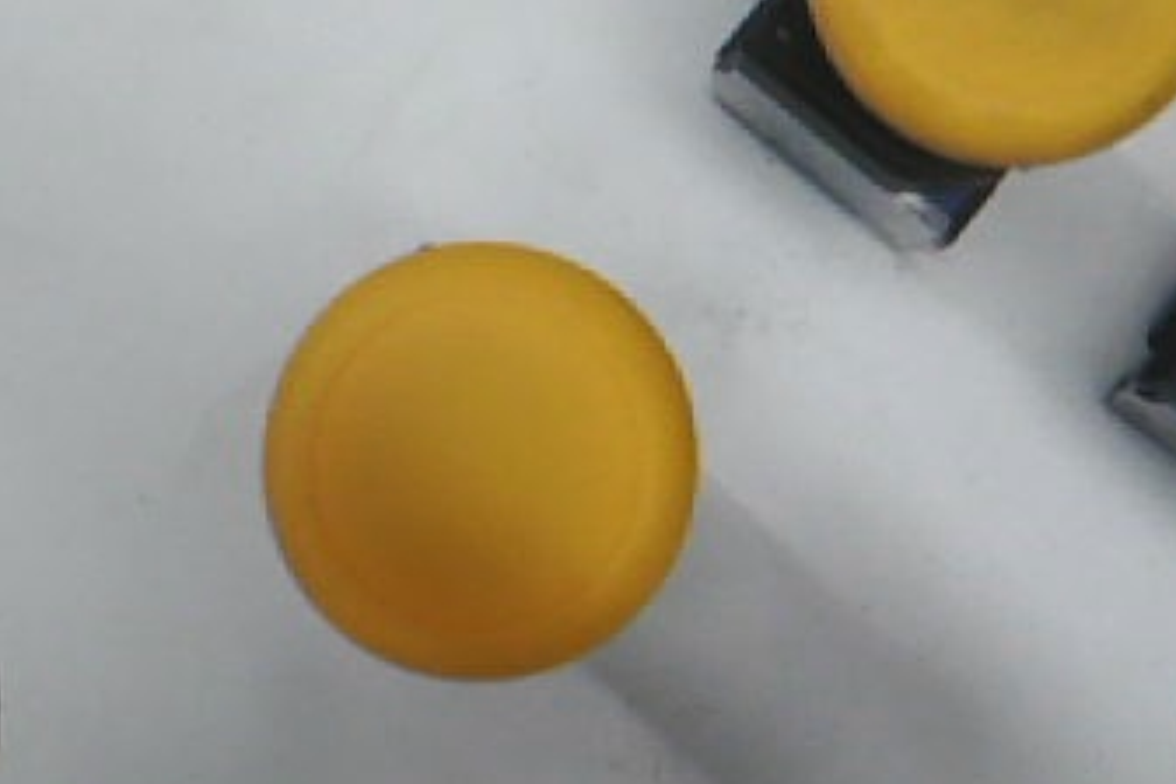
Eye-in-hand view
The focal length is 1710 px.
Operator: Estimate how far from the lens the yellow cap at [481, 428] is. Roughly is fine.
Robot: 6 inches
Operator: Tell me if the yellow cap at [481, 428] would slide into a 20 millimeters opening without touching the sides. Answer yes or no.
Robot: no
